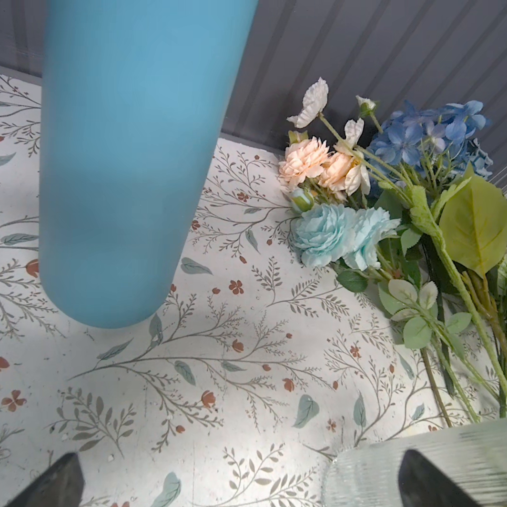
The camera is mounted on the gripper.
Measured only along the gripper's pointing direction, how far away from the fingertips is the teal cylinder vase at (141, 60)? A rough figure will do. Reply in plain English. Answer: Depth-wise, along the approach, the teal cylinder vase at (141, 60) lies in front of the fingers by 7 cm.
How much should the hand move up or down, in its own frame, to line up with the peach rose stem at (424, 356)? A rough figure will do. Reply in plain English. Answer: The up/down move of the end effector in its own frame that lines it up with the peach rose stem at (424, 356) is 15 cm down.
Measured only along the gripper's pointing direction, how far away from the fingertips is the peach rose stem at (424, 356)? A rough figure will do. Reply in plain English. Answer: Depth-wise, along the approach, the peach rose stem at (424, 356) lies in front of the fingers by 24 cm.
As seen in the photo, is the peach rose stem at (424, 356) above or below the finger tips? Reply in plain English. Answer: The peach rose stem at (424, 356) appears above the finger tips in the photo.
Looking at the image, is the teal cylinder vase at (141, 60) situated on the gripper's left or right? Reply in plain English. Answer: Compared with the jaws, the teal cylinder vase at (141, 60) is off to the left.
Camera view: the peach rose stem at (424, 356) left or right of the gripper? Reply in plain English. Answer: Aligning the TCP with the peach rose stem at (424, 356) requires a shift to the right.
